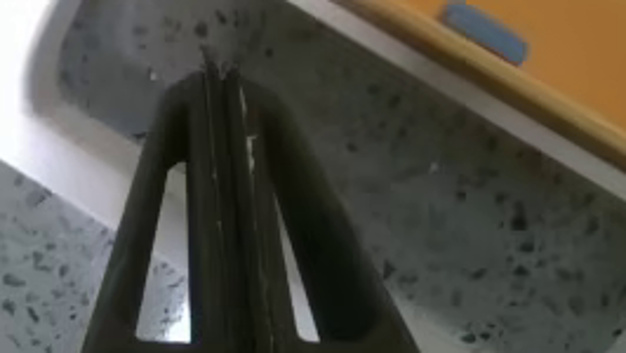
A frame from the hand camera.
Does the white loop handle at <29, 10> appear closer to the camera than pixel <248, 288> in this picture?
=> no
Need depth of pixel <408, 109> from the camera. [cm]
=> 16.3 cm
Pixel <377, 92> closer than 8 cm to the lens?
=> no
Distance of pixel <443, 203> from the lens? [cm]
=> 16.8 cm
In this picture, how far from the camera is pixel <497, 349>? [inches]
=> 6.9 in
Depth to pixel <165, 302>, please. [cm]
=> 17.2 cm
